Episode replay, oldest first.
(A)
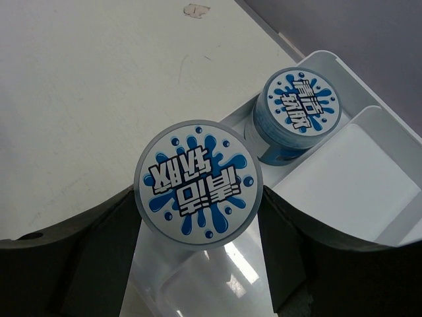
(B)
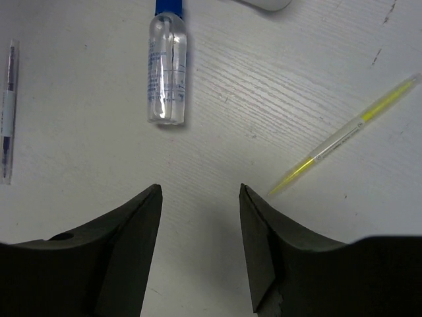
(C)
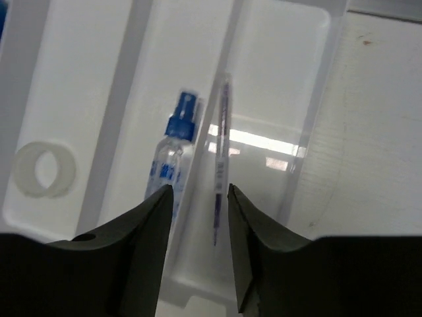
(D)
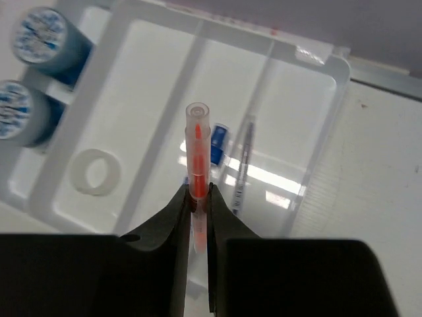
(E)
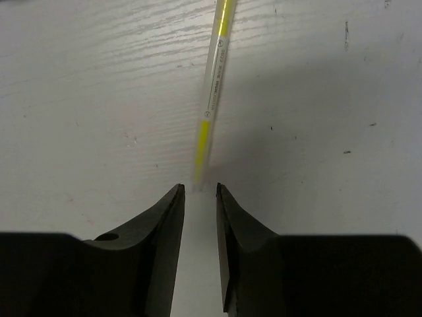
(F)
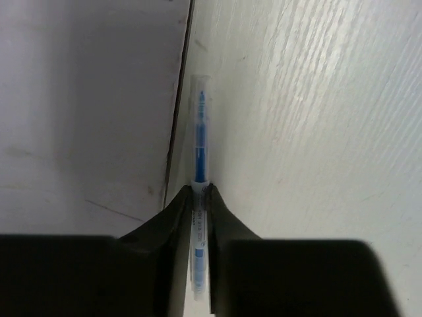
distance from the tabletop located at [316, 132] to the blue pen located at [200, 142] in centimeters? 5.9cm
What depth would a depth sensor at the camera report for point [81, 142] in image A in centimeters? 24.9cm
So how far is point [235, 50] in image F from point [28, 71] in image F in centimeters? 9.6cm
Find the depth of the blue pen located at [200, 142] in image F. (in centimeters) 13.3cm
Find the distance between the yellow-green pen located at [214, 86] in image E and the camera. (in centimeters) 15.7cm
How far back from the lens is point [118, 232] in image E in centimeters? 8.1cm
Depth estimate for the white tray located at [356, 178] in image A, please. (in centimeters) 25.8cm
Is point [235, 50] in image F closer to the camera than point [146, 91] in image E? yep
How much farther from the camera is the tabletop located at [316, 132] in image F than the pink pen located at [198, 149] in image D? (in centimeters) 2.4cm
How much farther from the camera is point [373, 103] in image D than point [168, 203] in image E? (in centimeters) 15.3cm
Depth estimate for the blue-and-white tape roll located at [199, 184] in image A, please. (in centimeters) 12.4cm
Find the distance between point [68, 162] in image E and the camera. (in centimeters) 18.5cm
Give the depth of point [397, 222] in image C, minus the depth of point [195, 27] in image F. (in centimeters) 9.6cm
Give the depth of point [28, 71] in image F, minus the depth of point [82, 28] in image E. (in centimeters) -3.4cm
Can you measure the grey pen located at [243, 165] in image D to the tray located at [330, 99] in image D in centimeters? 11.5cm
